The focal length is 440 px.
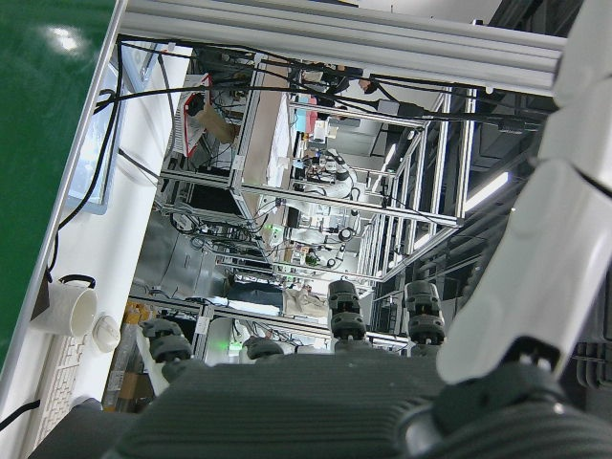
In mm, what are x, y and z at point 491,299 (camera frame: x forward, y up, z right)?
(93, -14, 39)

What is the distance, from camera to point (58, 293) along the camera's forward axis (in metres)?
0.733

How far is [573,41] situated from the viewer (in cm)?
11.5

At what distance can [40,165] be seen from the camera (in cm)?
29.0

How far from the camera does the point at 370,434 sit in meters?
0.090

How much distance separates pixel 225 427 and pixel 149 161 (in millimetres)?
1127

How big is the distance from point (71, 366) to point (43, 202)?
69.8cm

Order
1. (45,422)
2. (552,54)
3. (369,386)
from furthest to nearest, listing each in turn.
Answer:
(45,422) → (552,54) → (369,386)

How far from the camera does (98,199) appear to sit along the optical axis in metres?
0.844

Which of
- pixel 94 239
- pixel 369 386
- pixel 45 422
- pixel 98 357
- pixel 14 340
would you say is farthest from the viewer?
pixel 98 357

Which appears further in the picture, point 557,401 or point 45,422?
point 45,422

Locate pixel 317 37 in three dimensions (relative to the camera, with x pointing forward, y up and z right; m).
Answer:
(0.512, 0.225, 0.012)

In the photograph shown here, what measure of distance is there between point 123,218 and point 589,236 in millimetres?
1074

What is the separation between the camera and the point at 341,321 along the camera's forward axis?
0.238m

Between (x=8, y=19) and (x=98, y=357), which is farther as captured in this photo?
(x=98, y=357)

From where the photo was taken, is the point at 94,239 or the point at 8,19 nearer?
the point at 8,19

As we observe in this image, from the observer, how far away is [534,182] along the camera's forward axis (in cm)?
9.4

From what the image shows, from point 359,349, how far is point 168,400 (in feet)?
0.171

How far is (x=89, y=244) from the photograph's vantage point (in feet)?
2.912

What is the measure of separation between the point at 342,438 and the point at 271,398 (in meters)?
0.019

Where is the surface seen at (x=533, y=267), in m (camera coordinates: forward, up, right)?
(0.088, -0.007, 0.045)

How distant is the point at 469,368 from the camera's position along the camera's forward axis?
3.62 inches
